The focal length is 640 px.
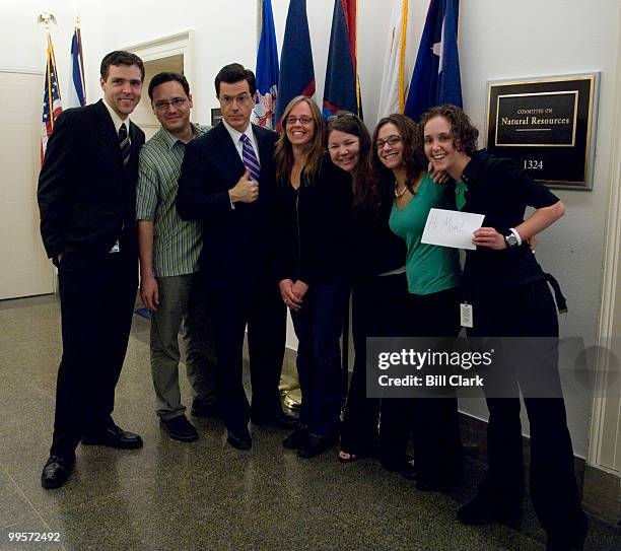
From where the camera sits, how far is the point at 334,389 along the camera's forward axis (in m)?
2.65

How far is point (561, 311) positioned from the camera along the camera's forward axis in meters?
2.02

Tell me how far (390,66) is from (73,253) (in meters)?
1.57

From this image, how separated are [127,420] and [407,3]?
230 cm

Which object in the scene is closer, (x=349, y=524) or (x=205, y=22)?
(x=349, y=524)

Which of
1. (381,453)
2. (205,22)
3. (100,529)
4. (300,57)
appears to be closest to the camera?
(100,529)

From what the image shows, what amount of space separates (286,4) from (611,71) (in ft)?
6.45

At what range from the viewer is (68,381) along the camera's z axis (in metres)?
2.53

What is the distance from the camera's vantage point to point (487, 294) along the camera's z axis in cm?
198

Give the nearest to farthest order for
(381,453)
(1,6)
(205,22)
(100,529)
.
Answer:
(100,529)
(381,453)
(205,22)
(1,6)

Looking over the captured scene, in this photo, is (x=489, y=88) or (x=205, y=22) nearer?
(x=489, y=88)

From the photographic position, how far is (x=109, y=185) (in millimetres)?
2484

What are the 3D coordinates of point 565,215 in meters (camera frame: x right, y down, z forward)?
(0.93, -0.22, 2.33)

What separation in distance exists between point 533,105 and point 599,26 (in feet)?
1.07

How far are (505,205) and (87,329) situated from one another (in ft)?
5.34

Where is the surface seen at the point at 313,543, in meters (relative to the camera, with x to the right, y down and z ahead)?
(0.01, 0.88, 2.10)

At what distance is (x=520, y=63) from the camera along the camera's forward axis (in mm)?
2426

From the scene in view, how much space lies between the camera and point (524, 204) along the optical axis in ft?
6.55

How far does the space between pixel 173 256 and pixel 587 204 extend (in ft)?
5.38

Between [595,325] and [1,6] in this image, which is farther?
[1,6]

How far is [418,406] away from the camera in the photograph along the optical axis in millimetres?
2367

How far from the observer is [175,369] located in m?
2.93

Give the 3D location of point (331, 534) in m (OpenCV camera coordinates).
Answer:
(0.07, 0.86, 2.14)
